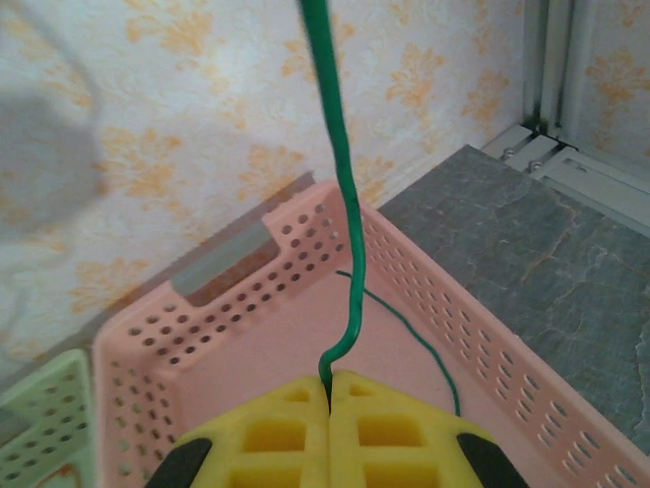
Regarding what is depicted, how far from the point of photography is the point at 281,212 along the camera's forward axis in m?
0.295

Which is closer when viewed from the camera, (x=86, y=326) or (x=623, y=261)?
(x=623, y=261)

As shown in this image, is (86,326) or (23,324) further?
(86,326)

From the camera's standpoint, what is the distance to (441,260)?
0.322 m

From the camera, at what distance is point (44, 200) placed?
0.234 m

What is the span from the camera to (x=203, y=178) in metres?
0.278

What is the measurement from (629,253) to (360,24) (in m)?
0.247

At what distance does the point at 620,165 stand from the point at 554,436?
292 mm

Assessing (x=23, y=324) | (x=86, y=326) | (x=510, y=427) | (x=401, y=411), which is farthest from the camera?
(x=86, y=326)

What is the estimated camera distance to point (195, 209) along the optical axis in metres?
0.289

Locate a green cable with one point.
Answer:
[354, 232]

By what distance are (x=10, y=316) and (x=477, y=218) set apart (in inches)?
13.91

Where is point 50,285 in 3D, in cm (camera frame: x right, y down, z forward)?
(-18.7, 3.0, 26.3)

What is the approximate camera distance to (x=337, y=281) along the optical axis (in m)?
0.334

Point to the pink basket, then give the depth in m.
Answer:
(253,306), 0.330 m

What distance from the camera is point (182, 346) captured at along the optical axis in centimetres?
31.2

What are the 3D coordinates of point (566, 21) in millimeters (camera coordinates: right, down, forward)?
(197, -182, 327)

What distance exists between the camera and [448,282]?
211 mm

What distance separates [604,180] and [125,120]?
38.1 cm
